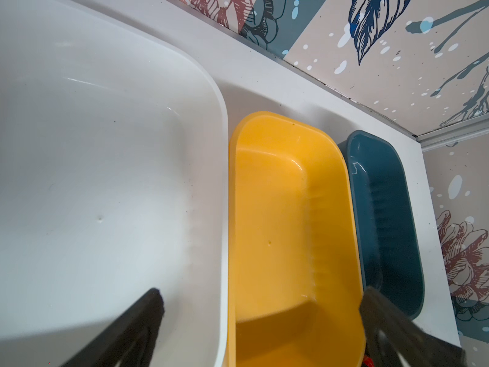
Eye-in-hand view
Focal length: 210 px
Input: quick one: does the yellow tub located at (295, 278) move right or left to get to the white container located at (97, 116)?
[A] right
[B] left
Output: [B]
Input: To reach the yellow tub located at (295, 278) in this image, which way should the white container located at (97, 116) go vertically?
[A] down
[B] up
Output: [A]
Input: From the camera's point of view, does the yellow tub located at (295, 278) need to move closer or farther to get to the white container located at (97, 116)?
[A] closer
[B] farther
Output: [A]
